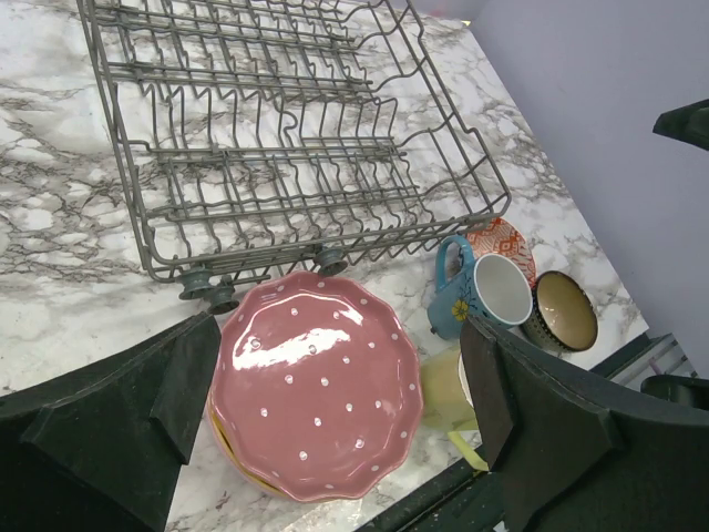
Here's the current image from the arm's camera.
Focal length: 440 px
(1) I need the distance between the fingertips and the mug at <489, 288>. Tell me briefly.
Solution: About 14.9 in straight-line.
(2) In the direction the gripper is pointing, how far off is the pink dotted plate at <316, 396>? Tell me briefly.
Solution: About 3.1 in.
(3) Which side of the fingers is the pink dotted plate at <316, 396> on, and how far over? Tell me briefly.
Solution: Just about 1.2 in to the left.
